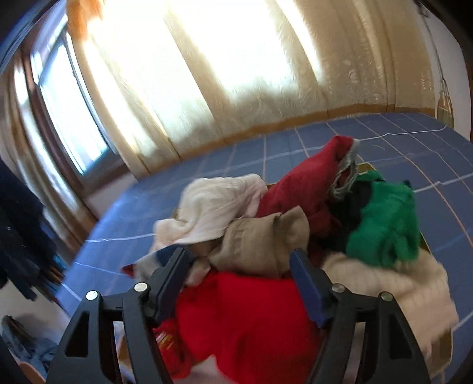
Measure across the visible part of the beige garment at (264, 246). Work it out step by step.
True size ≈ 8.7 cm
Edge pixels: (207, 259), (309, 237)
Size in the image = sqrt((309 - 207)^2 + (259 - 237)^2) = 104 px
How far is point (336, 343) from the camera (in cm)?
4.1
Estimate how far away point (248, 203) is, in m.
0.195
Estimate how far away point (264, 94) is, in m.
0.412
